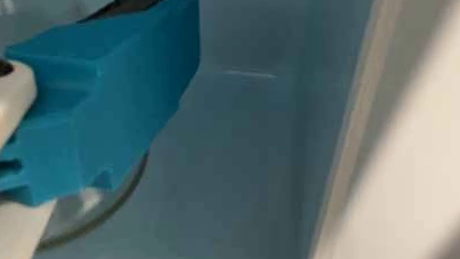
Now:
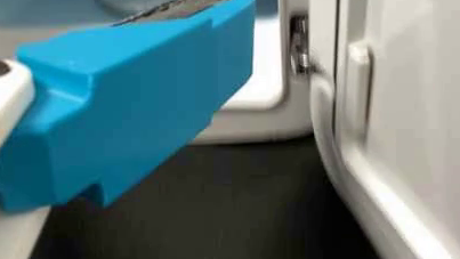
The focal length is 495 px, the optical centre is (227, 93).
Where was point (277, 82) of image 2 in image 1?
out of view
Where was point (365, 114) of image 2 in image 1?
out of view
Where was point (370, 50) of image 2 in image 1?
out of view
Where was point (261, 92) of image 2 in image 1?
out of view
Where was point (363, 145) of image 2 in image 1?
out of view
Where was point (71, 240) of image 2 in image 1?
out of view
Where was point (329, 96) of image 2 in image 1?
out of view
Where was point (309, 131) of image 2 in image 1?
out of view
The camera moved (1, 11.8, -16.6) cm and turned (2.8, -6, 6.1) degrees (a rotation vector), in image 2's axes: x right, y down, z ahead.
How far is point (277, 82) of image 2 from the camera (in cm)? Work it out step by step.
Same point in image 1: out of view, so can't triangulate
Estimated depth ≈ 26.6 cm
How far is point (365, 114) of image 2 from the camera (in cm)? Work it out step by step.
Same point in image 1: out of view, so can't triangulate
Estimated depth ≈ 19.6 cm
